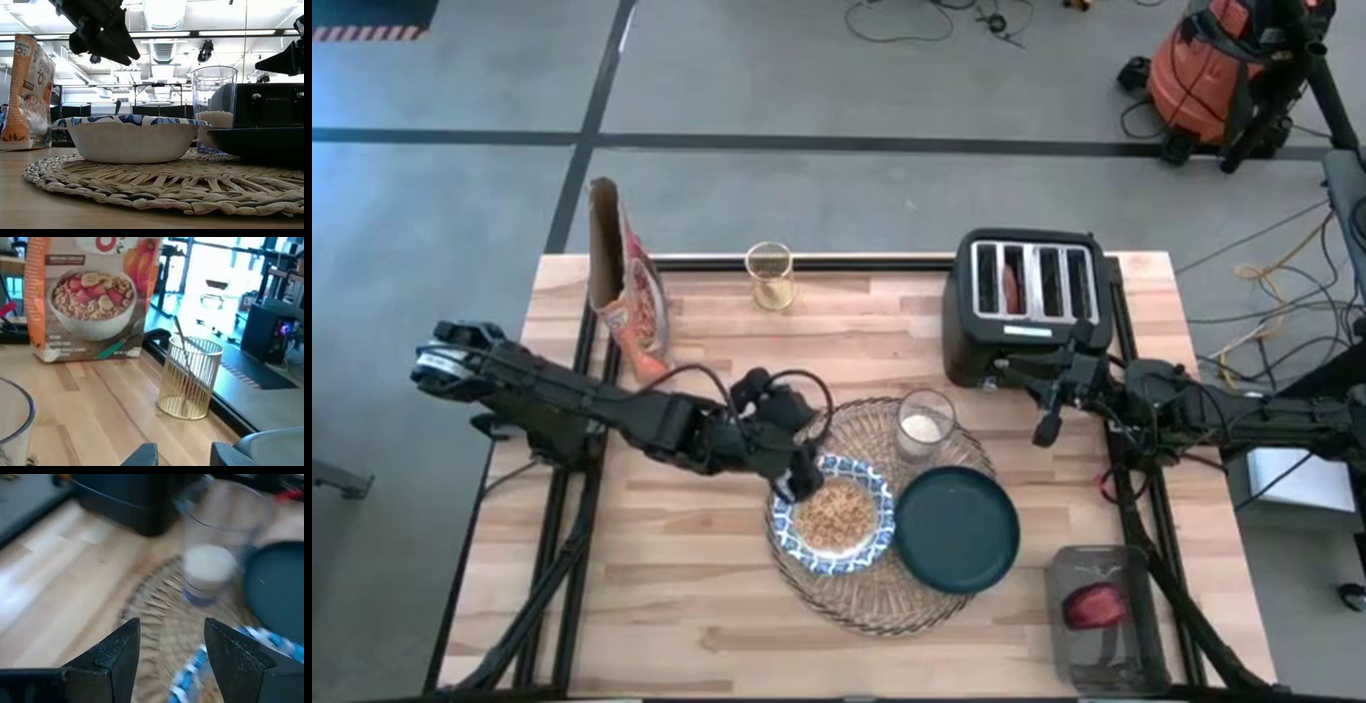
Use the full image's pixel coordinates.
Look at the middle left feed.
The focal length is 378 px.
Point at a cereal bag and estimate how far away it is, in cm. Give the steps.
Pixel: (94, 272)
Opposite edges: (25, 276), (155, 276)
Size in the image = 155 - 25 = 130 px
True size ≈ 22.5 cm
Depth = focal length * true size / size in the image = 378 * 22.5 / 130 = 65.4 cm
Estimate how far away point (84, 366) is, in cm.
66.1
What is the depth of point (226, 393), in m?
2.786
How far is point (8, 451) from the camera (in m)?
0.167
